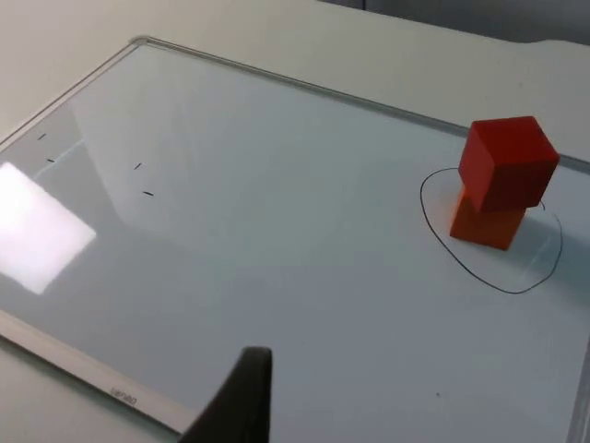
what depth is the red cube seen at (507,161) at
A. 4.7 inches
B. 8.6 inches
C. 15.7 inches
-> C.
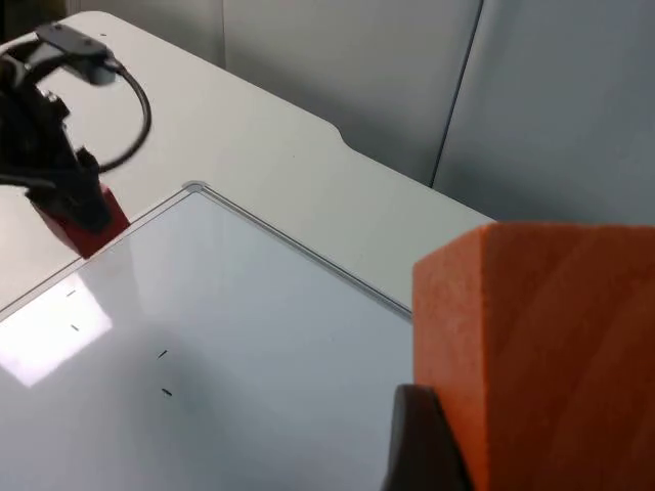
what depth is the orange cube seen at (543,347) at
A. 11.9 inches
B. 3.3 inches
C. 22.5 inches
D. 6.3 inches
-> B.
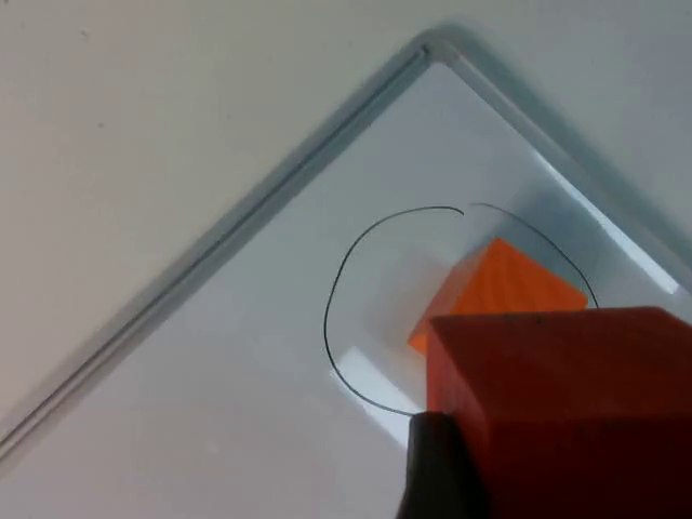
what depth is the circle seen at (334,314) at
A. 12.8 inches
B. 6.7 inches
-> A.
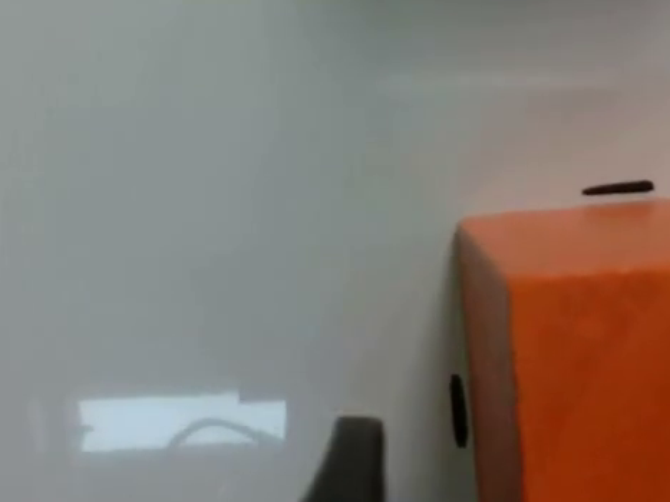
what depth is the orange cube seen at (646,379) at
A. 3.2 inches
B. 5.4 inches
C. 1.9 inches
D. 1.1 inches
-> A.
